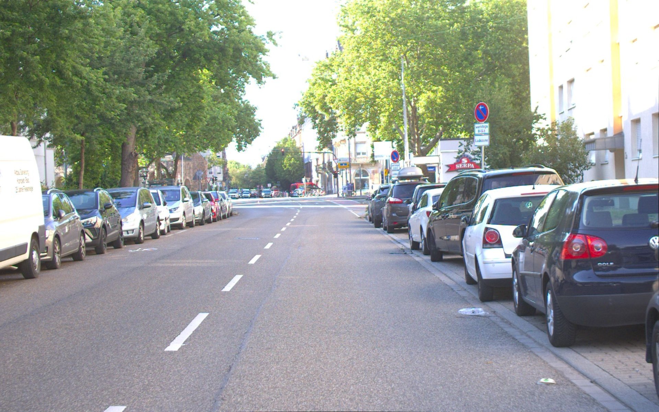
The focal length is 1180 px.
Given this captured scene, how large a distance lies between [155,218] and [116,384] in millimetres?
25224

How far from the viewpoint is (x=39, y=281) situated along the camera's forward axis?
748 inches

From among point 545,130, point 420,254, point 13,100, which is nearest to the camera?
point 420,254

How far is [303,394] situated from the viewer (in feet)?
27.9

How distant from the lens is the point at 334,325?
41.2 ft

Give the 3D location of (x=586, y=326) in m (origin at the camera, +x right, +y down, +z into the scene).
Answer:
(2.29, 1.09, 10.40)

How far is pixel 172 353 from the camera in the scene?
410 inches

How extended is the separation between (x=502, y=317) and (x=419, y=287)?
3.91 meters

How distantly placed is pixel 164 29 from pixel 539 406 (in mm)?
50049

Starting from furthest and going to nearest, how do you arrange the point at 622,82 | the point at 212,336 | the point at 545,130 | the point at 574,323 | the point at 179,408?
the point at 545,130 → the point at 622,82 → the point at 212,336 → the point at 574,323 → the point at 179,408

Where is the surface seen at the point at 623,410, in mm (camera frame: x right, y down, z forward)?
(1963, 1375, 7807)

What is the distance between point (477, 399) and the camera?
8324 mm

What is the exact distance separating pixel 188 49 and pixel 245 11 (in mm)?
3724

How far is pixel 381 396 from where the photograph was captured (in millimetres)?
8453

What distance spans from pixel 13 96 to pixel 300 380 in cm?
2885

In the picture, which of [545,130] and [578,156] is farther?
[545,130]

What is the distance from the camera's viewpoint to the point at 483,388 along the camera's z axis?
8.67 m

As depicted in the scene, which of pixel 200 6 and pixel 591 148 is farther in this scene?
pixel 200 6

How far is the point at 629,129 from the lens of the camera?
146 feet

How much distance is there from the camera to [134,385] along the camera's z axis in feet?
28.6

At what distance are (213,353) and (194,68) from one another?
50.7 metres

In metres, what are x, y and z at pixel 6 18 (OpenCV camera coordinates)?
(-9.82, -5.56, 35.92)

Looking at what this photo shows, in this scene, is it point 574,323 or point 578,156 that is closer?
point 574,323
